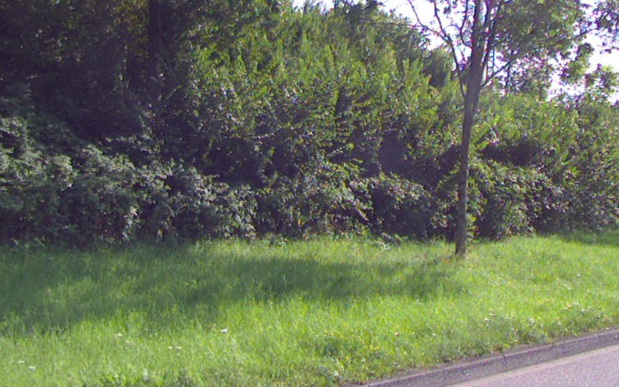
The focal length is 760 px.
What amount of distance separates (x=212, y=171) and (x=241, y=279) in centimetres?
716

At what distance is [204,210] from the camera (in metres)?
13.1

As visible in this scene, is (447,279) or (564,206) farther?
(564,206)

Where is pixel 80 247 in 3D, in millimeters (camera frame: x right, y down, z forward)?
(-3596, 820, 11601)

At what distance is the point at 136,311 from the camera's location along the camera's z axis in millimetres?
7715

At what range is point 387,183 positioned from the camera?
17430mm

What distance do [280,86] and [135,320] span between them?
10.2 m

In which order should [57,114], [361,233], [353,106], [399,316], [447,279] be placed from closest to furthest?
1. [399,316]
2. [447,279]
3. [57,114]
4. [361,233]
5. [353,106]

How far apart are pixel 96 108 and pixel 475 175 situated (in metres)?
8.77

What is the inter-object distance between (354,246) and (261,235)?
195cm

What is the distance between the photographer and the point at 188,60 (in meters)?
15.4

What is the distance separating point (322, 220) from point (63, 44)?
627 centimetres

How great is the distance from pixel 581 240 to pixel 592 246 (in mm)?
777

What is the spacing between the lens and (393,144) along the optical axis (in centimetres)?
1914

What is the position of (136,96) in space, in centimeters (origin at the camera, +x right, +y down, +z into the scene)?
(-370, -199, 1593)

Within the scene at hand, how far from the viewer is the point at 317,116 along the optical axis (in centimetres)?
1594

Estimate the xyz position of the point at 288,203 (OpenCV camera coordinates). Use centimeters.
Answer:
(-44, 19, 1482)

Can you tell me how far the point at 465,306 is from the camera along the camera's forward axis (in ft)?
28.3

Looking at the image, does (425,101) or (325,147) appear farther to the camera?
(425,101)

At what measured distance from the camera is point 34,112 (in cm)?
1434

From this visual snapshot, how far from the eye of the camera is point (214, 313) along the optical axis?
26.2ft

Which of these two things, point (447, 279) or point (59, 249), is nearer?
point (59, 249)

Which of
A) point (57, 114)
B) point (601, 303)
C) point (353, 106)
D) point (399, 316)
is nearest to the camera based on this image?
point (399, 316)
